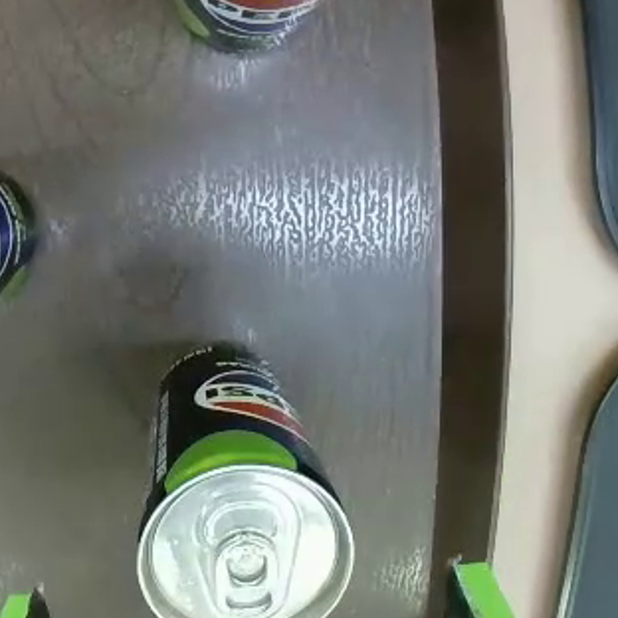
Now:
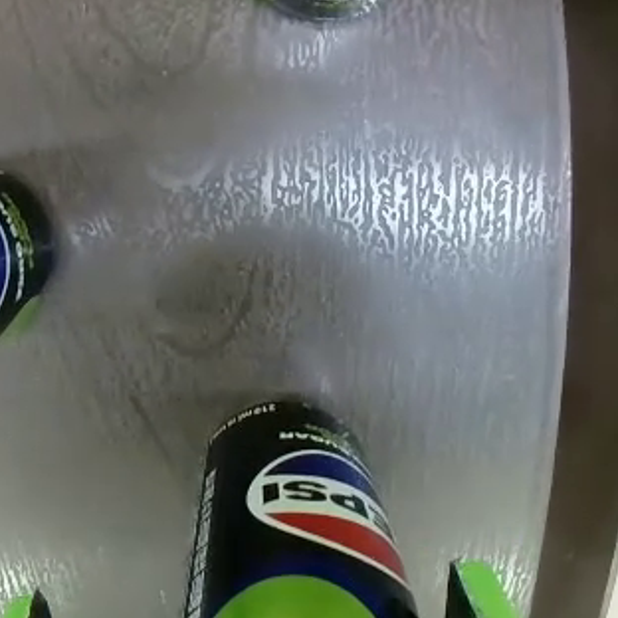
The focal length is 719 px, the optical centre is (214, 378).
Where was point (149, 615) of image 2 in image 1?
[113, 539]
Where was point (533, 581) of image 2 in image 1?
[435, 497]
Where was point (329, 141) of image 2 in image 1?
[249, 144]
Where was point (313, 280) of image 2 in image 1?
[239, 251]
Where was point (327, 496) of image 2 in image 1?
[254, 394]
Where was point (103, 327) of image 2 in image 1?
[75, 293]
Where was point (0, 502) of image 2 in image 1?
out of view
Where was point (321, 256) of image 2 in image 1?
[245, 233]
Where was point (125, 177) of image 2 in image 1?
[93, 174]
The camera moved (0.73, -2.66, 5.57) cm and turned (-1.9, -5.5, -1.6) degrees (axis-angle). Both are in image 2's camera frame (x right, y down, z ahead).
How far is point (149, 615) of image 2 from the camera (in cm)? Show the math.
In image 1: (113, 539)
Lens distortion: too large to triangulate
Estimated depth ~ 24.4 cm
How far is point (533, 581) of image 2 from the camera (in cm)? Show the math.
In image 1: (435, 497)
Lens distortion: too large to triangulate
Estimated depth ~ 23.3 cm
